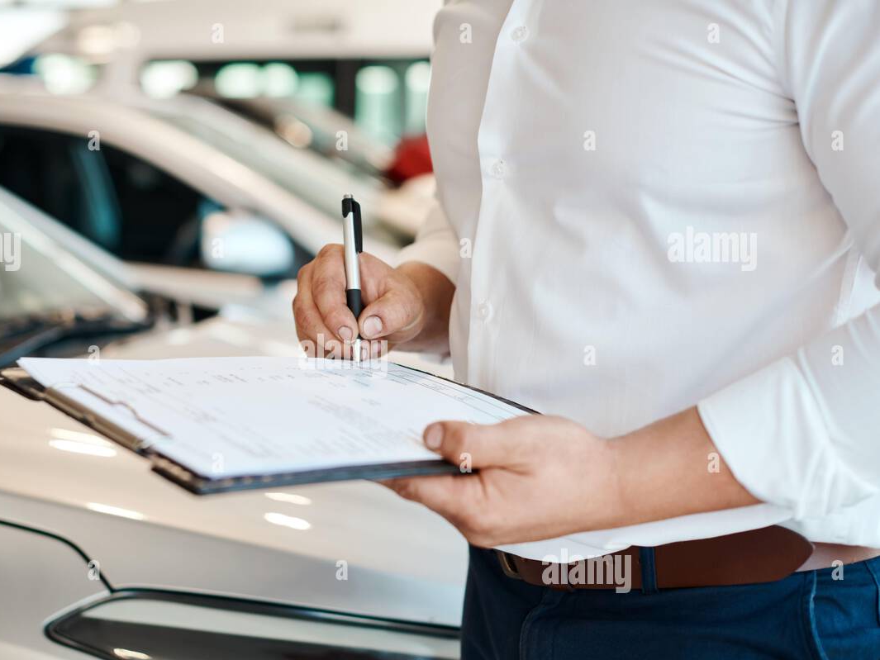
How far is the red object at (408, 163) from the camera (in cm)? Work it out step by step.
Opposite edges: (424, 132), (393, 186)
Real span ≈ 35.3 cm
Apparent span = √((424 - 393)² + (186 - 132)²) = 62 px
Focal length ≈ 1020 px
Depth = focal length · real span / apparent span = 1020 · 35.3 / 62 = 580.7 cm
